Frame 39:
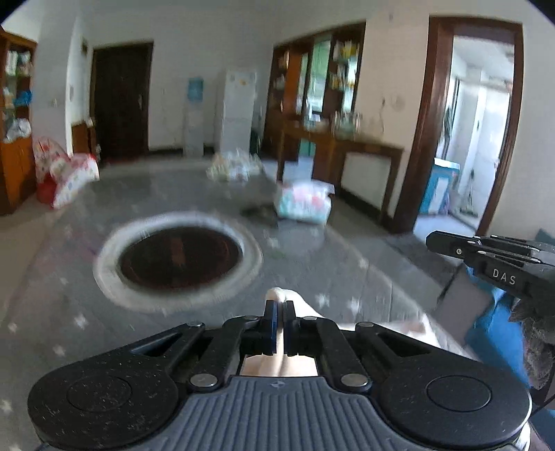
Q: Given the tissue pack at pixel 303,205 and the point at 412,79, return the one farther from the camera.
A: point at 412,79
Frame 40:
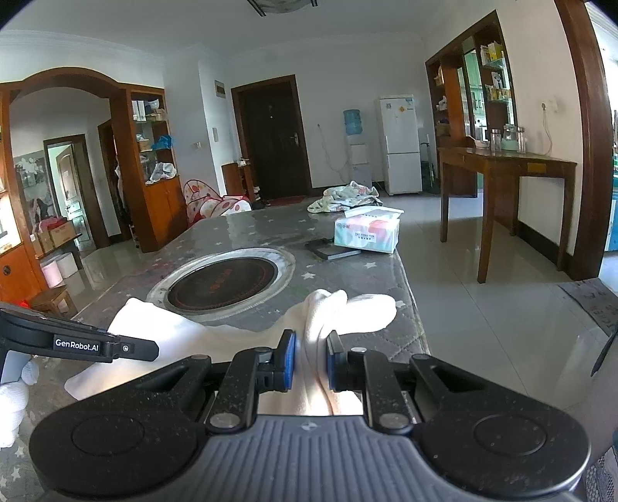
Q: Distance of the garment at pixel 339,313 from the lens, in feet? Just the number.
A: 0.5
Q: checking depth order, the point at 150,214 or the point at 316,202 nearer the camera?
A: point at 316,202
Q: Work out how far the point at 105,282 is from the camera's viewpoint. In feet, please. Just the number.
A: 8.5
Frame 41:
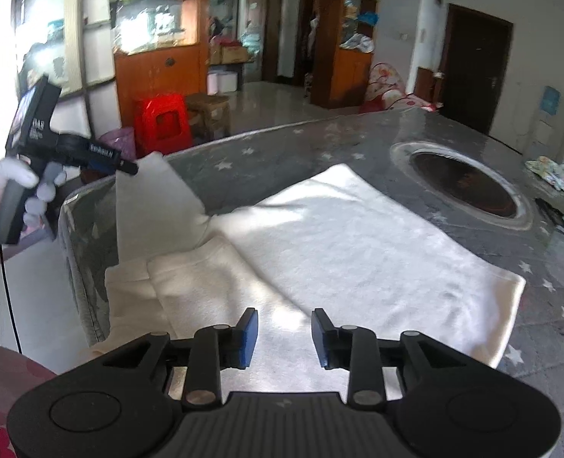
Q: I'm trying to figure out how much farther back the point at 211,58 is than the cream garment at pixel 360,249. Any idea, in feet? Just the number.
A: 10.1
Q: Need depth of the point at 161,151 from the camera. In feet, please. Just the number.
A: 5.6
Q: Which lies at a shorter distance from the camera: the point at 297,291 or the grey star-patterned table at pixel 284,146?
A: point at 297,291
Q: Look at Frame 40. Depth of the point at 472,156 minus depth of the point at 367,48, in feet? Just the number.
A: -6.5
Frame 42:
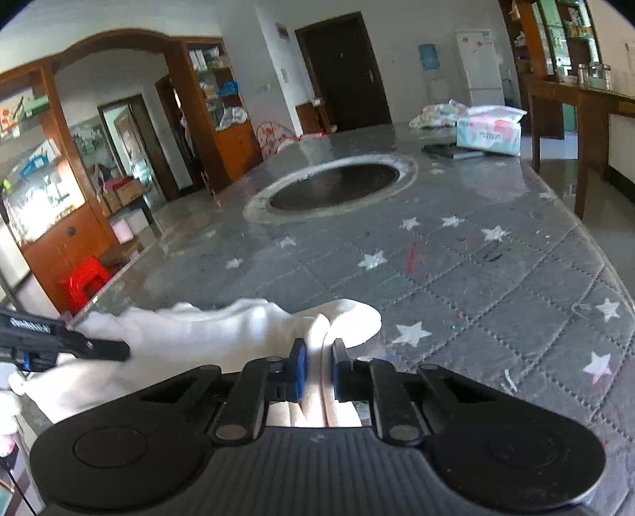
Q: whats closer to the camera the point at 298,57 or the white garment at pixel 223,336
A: white garment at pixel 223,336
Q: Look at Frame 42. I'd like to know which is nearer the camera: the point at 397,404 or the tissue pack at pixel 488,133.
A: point at 397,404
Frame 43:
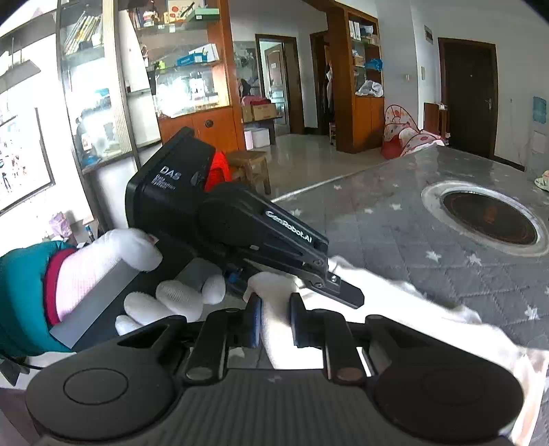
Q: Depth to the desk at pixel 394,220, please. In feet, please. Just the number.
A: 1.3
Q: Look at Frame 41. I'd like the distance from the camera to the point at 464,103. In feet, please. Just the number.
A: 11.1
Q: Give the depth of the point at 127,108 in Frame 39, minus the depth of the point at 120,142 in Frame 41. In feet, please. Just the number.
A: 5.9
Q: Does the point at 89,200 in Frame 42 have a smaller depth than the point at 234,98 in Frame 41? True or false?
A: True
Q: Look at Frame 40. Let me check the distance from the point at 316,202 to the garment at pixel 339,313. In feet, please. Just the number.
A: 2.7
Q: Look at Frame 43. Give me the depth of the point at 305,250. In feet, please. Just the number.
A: 0.5
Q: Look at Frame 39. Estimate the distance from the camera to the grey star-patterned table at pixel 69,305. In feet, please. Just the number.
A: 0.9
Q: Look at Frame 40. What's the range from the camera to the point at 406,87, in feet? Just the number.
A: 11.7
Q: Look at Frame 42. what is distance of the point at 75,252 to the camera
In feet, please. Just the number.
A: 5.1
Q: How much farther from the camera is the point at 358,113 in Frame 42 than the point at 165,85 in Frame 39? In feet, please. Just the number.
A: 2.4
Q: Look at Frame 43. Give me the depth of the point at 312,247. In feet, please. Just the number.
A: 0.5
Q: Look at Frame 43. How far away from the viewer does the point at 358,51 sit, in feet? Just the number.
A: 9.2
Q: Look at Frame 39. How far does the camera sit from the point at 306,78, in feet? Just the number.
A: 11.4
